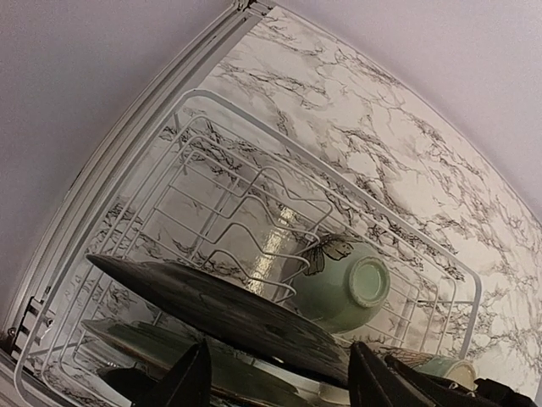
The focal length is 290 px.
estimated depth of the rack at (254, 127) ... 37.3 centimeters.
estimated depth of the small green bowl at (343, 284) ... 27.0 centimeters.
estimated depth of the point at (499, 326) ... 44.7 centimeters.
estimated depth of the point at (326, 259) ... 29.0 centimeters.
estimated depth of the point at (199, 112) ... 35.4 centimeters.
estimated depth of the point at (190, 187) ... 32.6 centimeters.
